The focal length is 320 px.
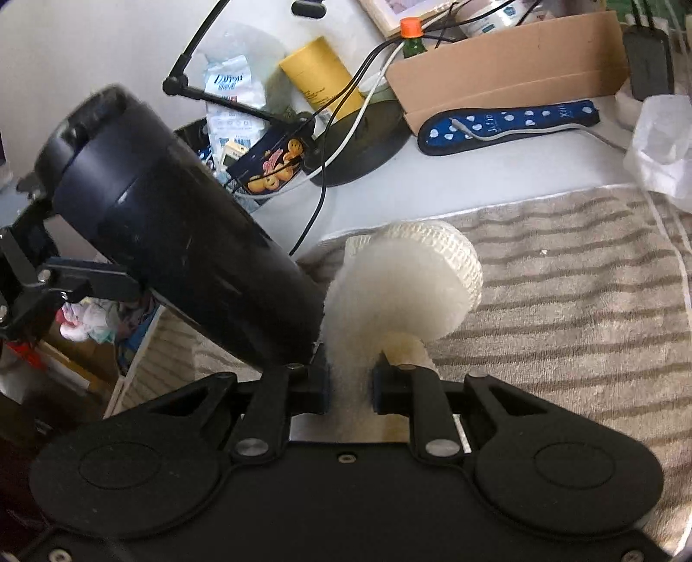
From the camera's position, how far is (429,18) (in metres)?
0.300

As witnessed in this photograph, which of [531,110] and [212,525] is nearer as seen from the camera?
[212,525]

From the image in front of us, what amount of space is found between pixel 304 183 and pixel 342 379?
362mm

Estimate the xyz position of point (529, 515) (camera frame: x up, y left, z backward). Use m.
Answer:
(-0.035, -0.027, -0.033)

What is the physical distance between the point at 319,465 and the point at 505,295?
0.164 metres

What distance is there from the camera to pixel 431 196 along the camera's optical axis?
0.276 metres

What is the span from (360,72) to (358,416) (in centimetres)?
35.7

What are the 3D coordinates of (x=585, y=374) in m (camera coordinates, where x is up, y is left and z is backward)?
(-0.046, -0.119, -0.125)

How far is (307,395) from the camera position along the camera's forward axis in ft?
0.309

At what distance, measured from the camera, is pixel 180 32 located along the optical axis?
42.1 cm

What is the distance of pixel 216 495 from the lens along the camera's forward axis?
4.1cm

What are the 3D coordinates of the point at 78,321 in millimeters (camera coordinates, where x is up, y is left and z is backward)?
(-117, 819, -724)

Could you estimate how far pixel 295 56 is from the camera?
381 millimetres

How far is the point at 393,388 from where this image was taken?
95mm

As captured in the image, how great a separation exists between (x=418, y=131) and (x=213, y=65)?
0.938 ft

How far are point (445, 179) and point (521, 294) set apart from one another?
149mm

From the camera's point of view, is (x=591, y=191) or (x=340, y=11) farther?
(x=340, y=11)

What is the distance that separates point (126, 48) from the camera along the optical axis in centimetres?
44.6

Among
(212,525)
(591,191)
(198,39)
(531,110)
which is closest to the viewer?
(212,525)

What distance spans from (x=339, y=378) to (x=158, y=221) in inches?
3.62

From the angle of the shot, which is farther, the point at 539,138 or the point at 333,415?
the point at 539,138

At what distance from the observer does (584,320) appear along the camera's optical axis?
13.9 cm

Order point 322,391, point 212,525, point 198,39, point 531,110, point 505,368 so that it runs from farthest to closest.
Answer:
point 198,39
point 531,110
point 505,368
point 322,391
point 212,525
